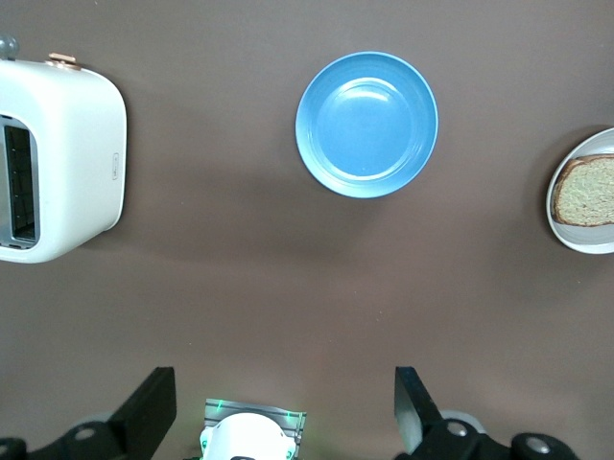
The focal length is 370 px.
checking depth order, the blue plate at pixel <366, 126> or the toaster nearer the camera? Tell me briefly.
Should be the toaster.
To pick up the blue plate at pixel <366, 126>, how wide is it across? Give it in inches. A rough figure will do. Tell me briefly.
Just about 8 inches.
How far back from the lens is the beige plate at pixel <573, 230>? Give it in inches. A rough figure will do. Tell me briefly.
Roughly 23 inches.
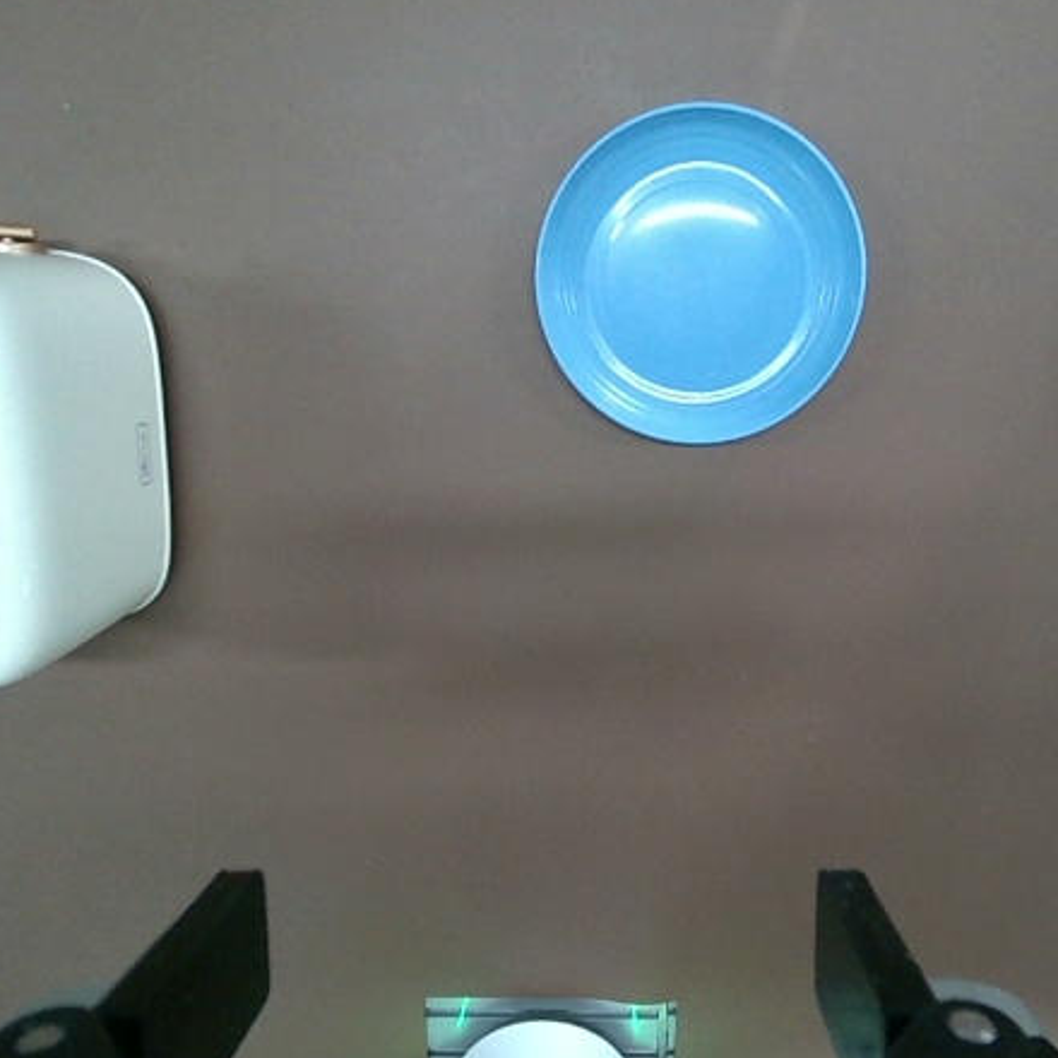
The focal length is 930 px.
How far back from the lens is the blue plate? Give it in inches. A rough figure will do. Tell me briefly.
Roughly 23 inches.
